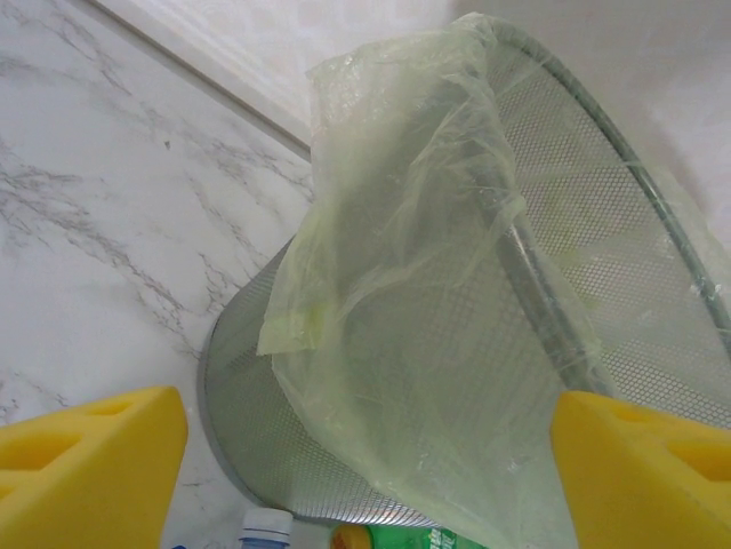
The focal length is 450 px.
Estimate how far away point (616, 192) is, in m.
0.32
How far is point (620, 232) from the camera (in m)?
0.32
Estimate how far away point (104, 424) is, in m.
0.07
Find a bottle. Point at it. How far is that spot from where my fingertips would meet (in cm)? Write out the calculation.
Where the fingertips would meet: pixel (368, 412), depth ≈ 9.5 cm
Bottle: pixel (267, 526), depth ≈ 28.5 cm
Ahead = object depth - fingertip depth = 28.5 - 9.5 = 19.0 cm
Right of the fingertips ≈ -6.3 cm
Down from the fingertips ≈ 13.3 cm
Straight-line distance = √(ahead² + right² + down²) = √(19.0² + (-6.3)² + 13.3²) = 24.0 cm
